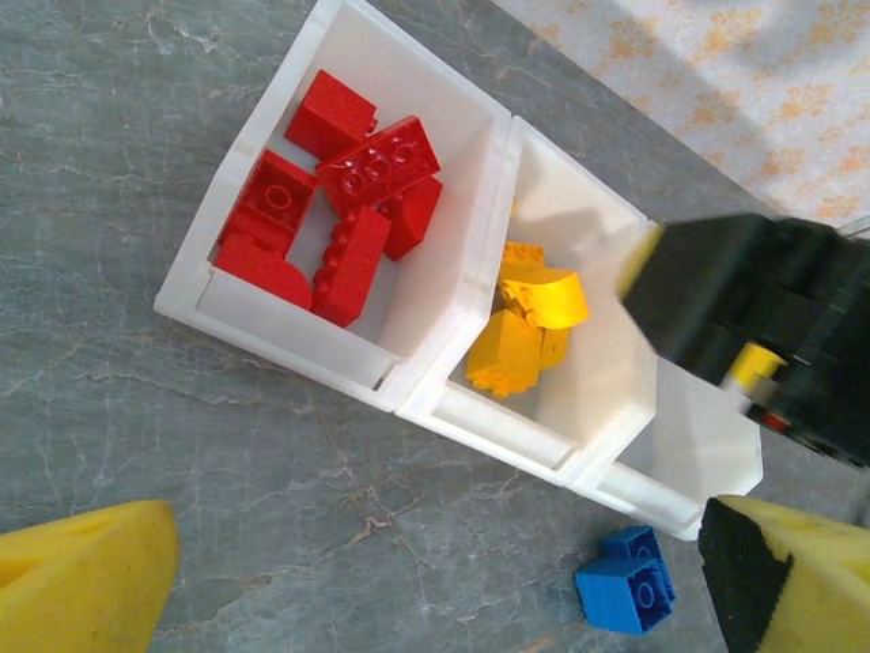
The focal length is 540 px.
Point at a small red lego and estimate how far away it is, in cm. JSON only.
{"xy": [333, 119], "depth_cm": 29.7}
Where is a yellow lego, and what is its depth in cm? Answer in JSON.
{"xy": [503, 366], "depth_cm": 30.8}
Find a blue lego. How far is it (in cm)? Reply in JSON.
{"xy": [623, 597], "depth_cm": 30.1}
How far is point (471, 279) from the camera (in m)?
0.254
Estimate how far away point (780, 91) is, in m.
0.583
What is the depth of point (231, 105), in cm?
30.4
